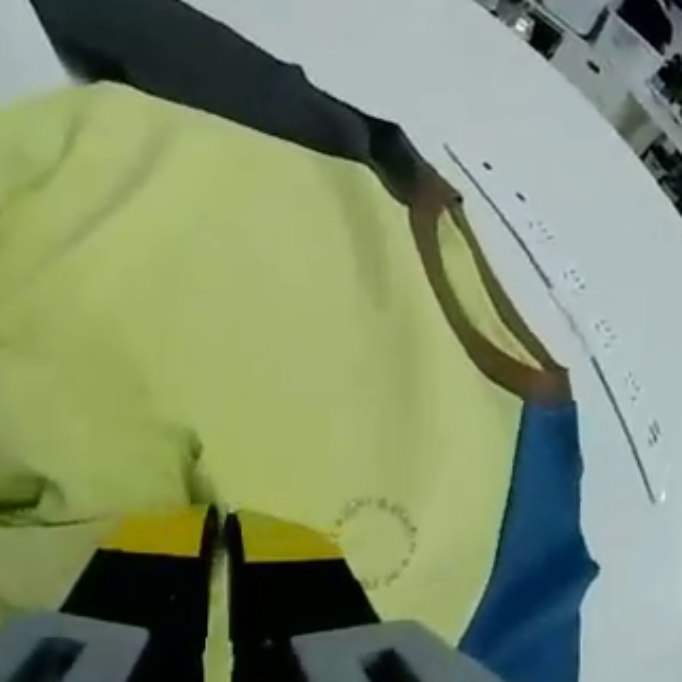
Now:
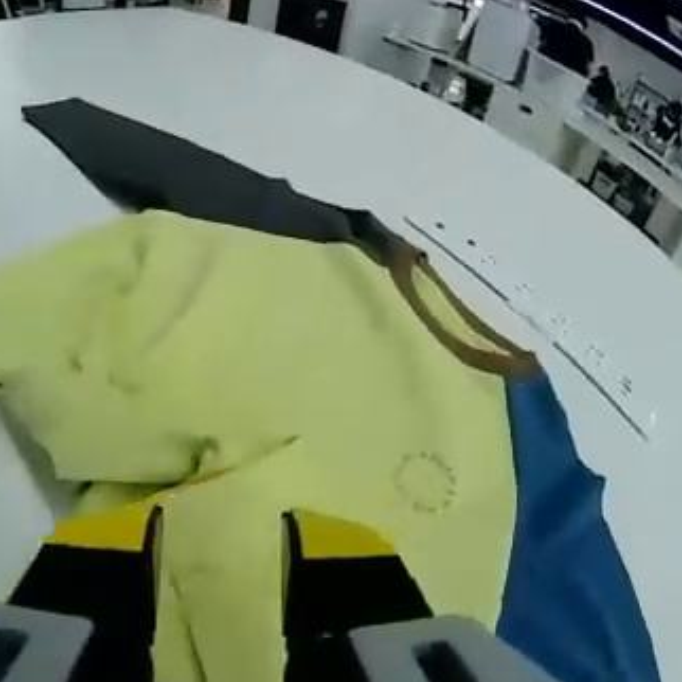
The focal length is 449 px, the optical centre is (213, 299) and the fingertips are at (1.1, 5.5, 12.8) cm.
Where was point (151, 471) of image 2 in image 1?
out of view
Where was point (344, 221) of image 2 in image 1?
[363, 132]
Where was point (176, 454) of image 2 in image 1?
[17, 456]
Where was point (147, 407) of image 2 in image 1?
[5, 374]
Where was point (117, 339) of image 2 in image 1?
out of view
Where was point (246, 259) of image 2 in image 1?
[211, 159]
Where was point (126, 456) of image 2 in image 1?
out of view
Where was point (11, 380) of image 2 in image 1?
out of view
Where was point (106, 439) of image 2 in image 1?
out of view
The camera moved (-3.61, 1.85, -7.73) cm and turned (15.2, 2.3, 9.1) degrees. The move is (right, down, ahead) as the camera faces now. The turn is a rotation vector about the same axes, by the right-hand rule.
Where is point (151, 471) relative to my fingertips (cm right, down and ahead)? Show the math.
Same point in image 1: out of view, so can't triangulate
Depth ≈ 16.9 cm
Right of the camera ≈ -2.5 cm
Down from the camera ≈ 6.8 cm
From the fingertips = (right, down, depth) - fingertips = (-2.5, 6.8, 16.9) - (1.1, 5.5, 12.8) = (-3.6, 1.3, 4.1) cm
Between the fingers? no
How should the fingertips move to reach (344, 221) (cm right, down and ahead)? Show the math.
Same point in image 1: (363, 132)
Lens distortion: too large to triangulate
Depth ≈ 34.6 cm
Right of the camera ≈ 10.5 cm
Down from the camera ≈ -6.3 cm
From the fingertips = (right, down, depth) - fingertips = (10.5, -6.3, 34.6) - (1.1, 5.5, 12.8) = (9.4, -11.8, 21.8) cm
Between the fingers? no
